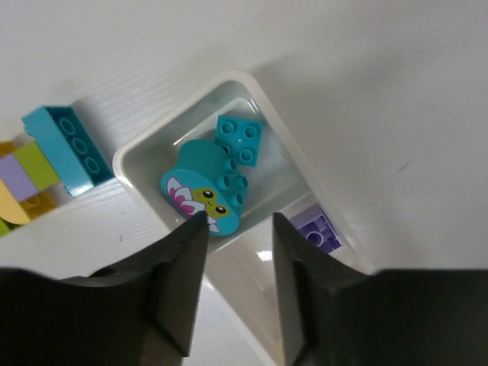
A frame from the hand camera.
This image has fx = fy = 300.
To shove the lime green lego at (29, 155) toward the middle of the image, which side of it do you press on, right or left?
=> left
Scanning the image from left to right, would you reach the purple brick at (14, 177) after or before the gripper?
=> before
